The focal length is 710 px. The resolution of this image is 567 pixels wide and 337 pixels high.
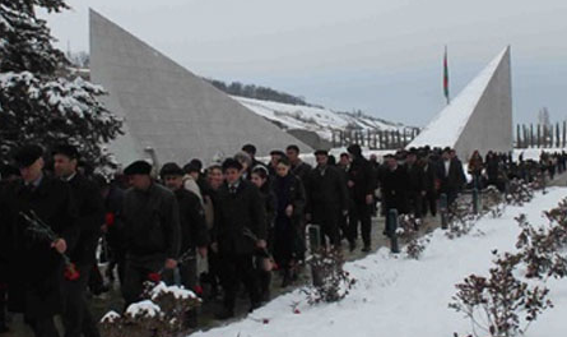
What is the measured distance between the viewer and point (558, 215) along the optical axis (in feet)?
39.1

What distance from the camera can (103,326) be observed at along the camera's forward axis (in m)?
4.73

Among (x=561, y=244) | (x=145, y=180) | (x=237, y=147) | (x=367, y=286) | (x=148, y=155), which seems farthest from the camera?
(x=237, y=147)

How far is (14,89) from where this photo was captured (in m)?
11.8

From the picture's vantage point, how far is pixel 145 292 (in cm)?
532

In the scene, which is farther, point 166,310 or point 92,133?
point 92,133

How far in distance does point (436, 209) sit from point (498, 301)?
1130 cm

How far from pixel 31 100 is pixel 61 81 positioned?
0.84m

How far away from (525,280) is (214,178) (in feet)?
13.1

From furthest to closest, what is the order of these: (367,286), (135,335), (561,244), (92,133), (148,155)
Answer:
1. (148,155)
2. (92,133)
3. (561,244)
4. (367,286)
5. (135,335)

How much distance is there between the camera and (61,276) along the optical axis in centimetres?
502

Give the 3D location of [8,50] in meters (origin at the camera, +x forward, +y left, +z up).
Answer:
(12.48, 4.94, 2.12)

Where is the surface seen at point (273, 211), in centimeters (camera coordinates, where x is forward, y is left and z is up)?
(855, 13, -52)

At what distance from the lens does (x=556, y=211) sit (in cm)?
1206

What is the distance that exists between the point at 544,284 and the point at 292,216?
3.05 meters

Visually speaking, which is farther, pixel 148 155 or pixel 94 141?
pixel 148 155

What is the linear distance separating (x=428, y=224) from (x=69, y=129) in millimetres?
7567

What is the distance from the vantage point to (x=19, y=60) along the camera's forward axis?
1281cm

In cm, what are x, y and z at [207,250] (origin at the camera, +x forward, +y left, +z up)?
(717, 78, -84)

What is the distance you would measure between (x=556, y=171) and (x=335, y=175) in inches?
1294

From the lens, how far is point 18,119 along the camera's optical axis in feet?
41.1

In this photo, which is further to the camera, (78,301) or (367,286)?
(367,286)

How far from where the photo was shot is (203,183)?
321 inches
